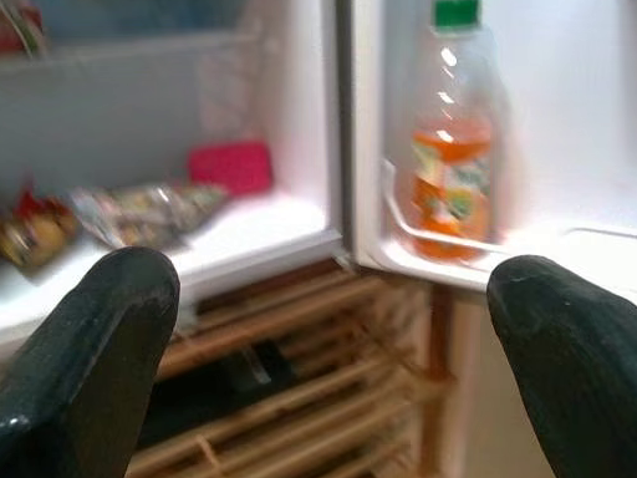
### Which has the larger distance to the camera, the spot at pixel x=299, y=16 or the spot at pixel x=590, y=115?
spot at pixel x=299, y=16

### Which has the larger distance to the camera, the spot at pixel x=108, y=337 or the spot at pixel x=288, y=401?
spot at pixel x=288, y=401

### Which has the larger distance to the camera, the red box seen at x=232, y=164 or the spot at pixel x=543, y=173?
red box seen at x=232, y=164

